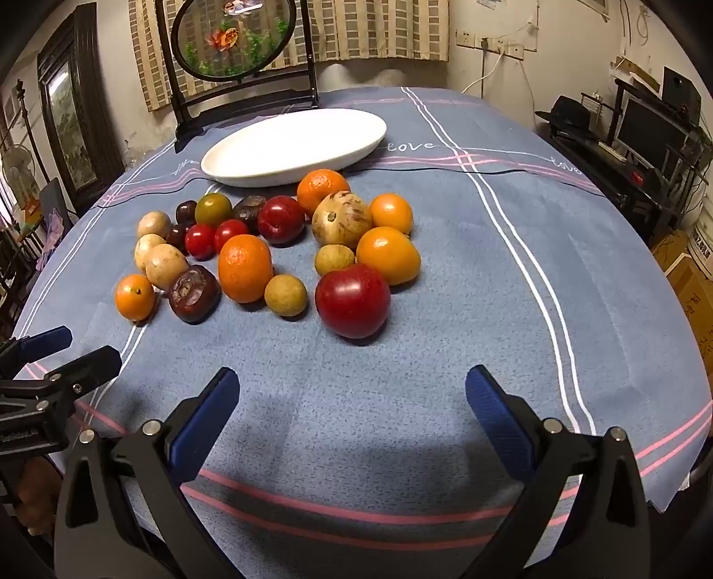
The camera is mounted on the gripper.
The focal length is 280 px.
[request] From the camera's point of view, which is nearer: the spot at pixel (561, 205) or the spot at pixel (568, 368)? Reply in plain English.
[reply] Checking the spot at pixel (561, 205) against the spot at pixel (568, 368), the one with less depth is the spot at pixel (568, 368).
[request] How far back from the lens is the spot at pixel (286, 149)? Use cm. Reply in plain English.
[reply] The depth of the spot at pixel (286, 149) is 35 cm.
[request] Say whether the spot at pixel (297, 450) sits closer to the lens than the spot at pixel (330, 280) does.
[reply] Yes.
[request] From where the camera stands, is the spot at pixel (368, 356) or the spot at pixel (322, 418) closer? Reply in plain English.
[reply] Of the spot at pixel (368, 356) and the spot at pixel (322, 418), the lower depth value goes to the spot at pixel (322, 418).
